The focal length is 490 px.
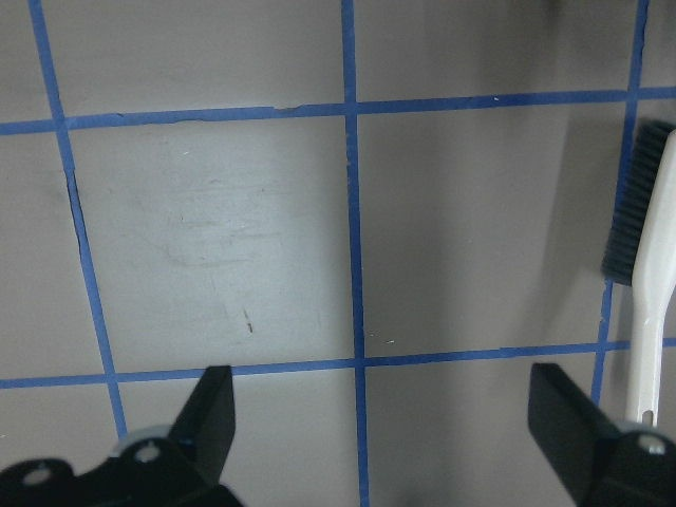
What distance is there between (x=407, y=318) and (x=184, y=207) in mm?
227

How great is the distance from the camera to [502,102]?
1.363ft

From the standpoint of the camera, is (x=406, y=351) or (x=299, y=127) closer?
(x=299, y=127)

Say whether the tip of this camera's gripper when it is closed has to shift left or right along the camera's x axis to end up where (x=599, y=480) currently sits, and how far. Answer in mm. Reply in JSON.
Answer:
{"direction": "right", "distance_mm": 30}

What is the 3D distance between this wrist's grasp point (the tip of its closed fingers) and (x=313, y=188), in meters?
0.289

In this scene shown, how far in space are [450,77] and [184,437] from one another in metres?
0.372

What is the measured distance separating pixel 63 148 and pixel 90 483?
1.266 ft

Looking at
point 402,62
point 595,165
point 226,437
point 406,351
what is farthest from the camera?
point 406,351

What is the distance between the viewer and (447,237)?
44.8 centimetres

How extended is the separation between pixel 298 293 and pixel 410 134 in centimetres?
17.3

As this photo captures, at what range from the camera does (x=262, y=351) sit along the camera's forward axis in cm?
47.3

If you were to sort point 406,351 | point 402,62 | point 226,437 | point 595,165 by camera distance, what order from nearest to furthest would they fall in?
point 226,437 < point 402,62 < point 595,165 < point 406,351

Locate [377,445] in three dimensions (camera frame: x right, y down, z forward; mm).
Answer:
(32, 199, 510)

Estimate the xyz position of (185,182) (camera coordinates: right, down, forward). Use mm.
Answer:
(-138, -60, 423)

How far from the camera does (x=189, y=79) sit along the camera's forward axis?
0.399 m

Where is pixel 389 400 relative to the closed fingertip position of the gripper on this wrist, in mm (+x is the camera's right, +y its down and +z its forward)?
(31, 110, 336)

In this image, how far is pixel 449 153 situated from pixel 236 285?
0.734 feet

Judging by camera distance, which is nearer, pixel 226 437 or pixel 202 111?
pixel 226 437

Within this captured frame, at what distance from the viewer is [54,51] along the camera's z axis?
1.273ft

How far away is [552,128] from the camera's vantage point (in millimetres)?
424

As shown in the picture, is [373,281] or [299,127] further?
[373,281]

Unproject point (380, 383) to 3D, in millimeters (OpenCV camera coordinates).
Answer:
(34, 130, 489)

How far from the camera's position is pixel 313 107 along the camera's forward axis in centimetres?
41.0

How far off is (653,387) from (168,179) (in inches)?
17.52

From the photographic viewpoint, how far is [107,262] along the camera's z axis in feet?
1.444

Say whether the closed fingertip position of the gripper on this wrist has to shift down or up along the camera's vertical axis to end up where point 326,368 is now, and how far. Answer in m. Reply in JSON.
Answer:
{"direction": "down", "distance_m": 0.074}

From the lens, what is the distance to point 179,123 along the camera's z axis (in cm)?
40.8
